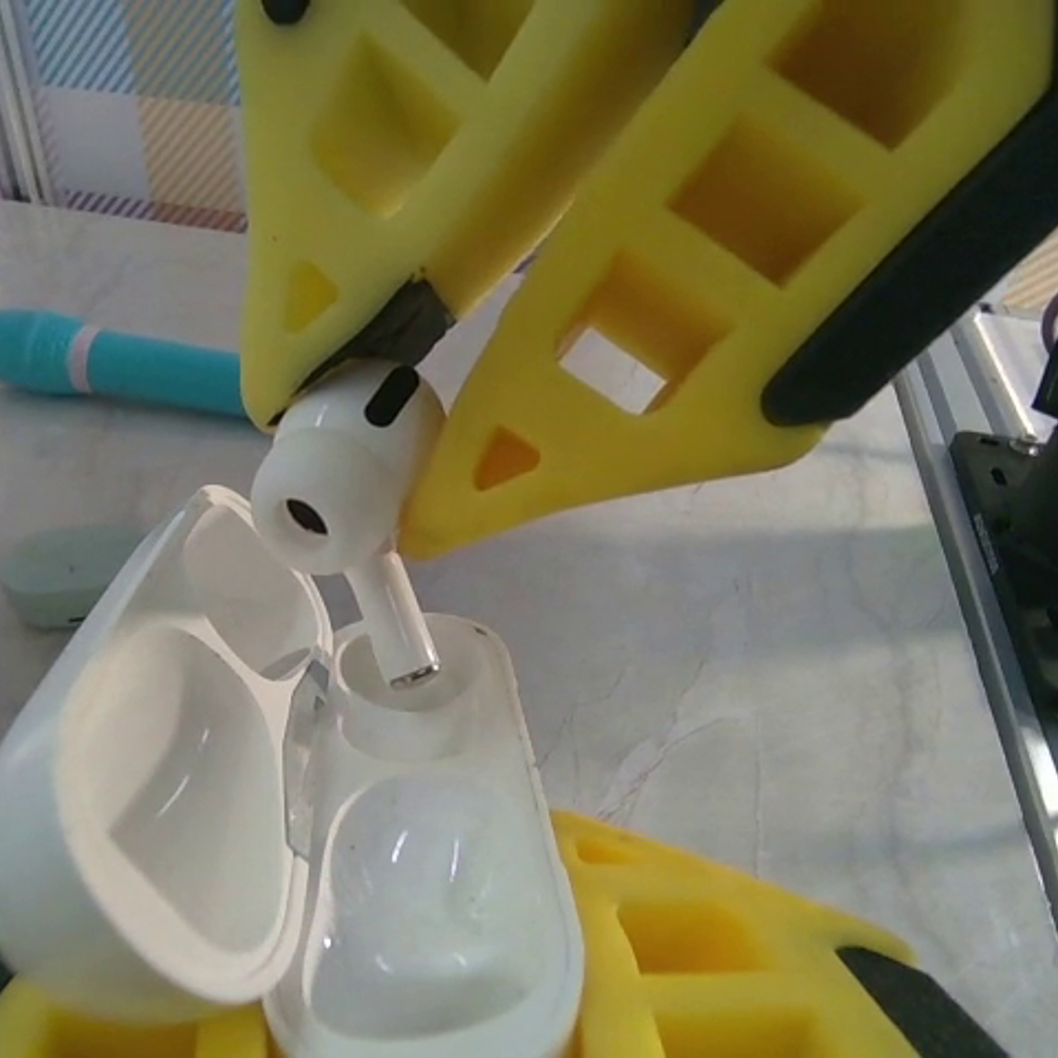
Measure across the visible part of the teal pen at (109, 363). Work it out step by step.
True size ≈ 3.7 cm
Endpoints: (105, 398), (114, 330)
Size in the image = √((114 - 105)² + (398 - 330)²) = 69 px
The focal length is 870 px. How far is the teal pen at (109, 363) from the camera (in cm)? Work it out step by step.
Distance from the camera = focal length × true size / size in the image = 870 × 3.7 / 69 = 46.7 cm
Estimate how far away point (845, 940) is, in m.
0.067
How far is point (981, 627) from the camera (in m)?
0.375
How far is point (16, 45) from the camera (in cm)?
71.0
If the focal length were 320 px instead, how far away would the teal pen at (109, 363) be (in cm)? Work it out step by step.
Distance from the camera = focal length × true size / size in the image = 320 × 3.7 / 69 = 17.2 cm
